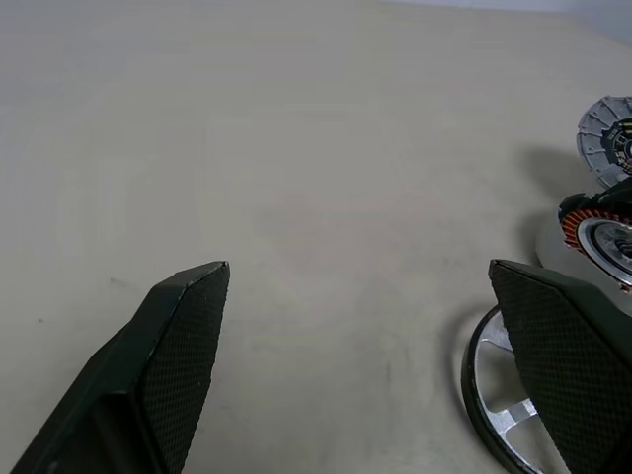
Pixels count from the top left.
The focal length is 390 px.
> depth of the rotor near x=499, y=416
It's 14.2 cm away.
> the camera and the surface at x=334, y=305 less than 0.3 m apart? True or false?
true
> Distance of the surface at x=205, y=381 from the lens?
8.4 cm, roughly.
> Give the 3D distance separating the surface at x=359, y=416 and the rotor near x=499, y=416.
I get 5.1 cm.
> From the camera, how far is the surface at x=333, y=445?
Looks like 13.6 cm.
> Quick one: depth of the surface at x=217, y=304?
It's about 9.4 cm away.
